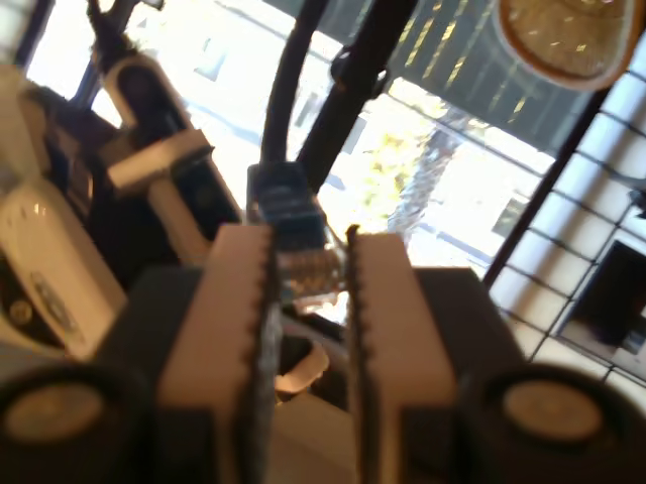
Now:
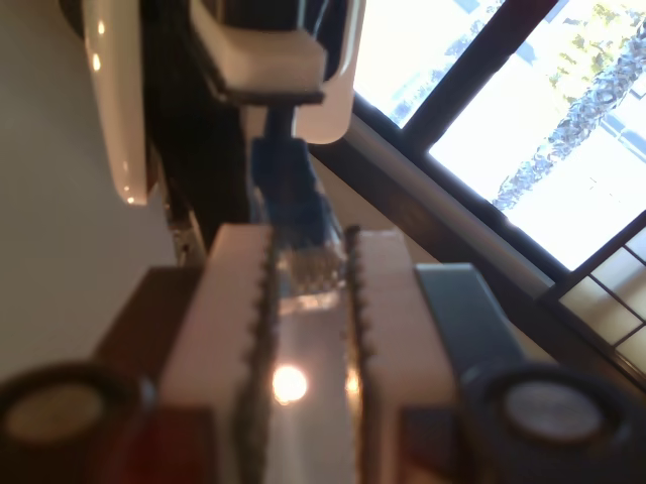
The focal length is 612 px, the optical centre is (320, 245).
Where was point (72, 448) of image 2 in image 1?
on the gripper
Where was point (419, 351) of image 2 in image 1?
moved
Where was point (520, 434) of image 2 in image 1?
on the gripper
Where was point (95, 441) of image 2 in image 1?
on the gripper
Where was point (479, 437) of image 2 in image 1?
on the gripper
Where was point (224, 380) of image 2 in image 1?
on the gripper
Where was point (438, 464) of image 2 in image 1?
on the gripper
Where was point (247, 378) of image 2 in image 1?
on the gripper
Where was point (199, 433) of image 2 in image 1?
on the gripper
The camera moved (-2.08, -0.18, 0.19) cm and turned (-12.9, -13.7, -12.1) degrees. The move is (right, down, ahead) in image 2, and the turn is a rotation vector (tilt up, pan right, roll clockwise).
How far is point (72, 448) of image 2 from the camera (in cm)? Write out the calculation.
Match in image 1: it moves with the camera, so can't triangulate
Depth by eye ≈ 6.8 cm
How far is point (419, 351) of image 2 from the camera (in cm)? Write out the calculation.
Match in image 1: it moved, so can't triangulate
Depth by eye ≈ 8.5 cm
